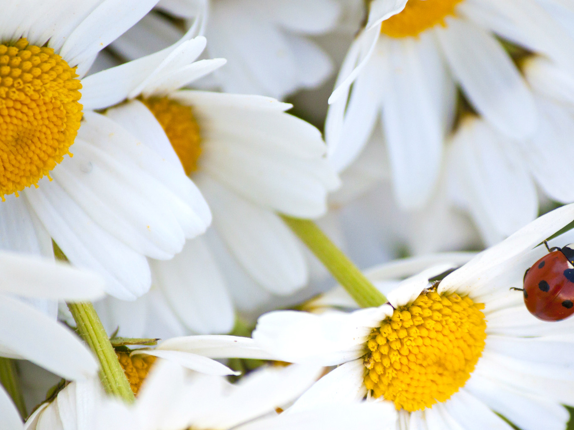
The distance between the lens and the white petal near (413,121) is 10.6 cm.
The longest side of the white petal near (413,121) is approximately 1.8 cm.
The photo places the white daisy flower near (470,377) at a depth of 9.5 cm.
